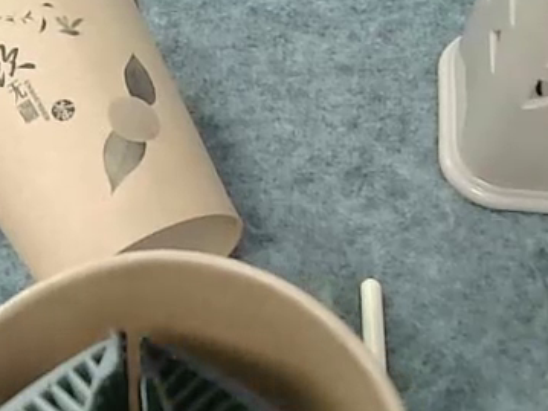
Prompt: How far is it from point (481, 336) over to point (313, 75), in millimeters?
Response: Approx. 107 mm

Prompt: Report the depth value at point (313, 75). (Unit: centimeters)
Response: Approx. 25.2 cm

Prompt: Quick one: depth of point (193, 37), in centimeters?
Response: Approx. 26.0 cm

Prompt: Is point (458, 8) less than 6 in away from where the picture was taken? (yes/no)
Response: No

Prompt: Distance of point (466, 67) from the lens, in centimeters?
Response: Approx. 22.9 cm

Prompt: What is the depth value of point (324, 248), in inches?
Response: Approx. 8.5 in

